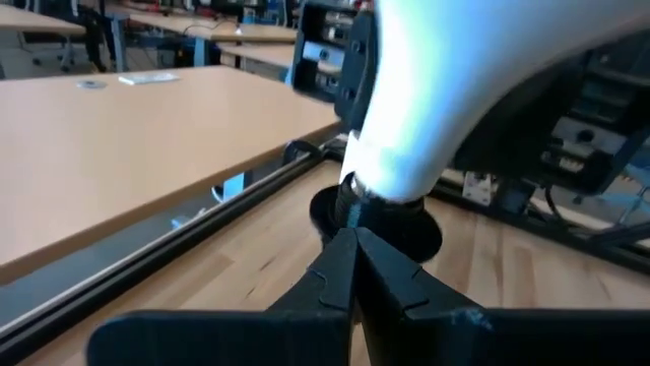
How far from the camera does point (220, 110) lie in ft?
3.108

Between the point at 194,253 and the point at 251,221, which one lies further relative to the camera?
the point at 251,221

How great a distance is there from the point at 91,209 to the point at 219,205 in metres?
0.180

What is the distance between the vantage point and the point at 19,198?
0.450m

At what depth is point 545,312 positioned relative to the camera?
35 millimetres

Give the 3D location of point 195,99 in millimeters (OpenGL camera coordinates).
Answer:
(-404, 266, -1008)

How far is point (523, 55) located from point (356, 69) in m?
0.077

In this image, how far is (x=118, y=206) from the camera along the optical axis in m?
0.474

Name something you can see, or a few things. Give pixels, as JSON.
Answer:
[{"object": "socket", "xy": [382, 219]}]

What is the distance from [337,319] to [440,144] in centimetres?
12.9

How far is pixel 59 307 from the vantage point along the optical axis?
28.5cm

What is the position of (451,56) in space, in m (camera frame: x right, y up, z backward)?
(0.046, 0.048, -0.121)

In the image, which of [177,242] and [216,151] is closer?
[177,242]

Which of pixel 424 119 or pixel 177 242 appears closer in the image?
pixel 424 119

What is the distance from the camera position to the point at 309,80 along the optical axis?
212 millimetres

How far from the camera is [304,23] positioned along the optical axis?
0.631ft

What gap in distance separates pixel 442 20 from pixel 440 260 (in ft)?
1.324

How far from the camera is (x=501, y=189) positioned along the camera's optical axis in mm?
599
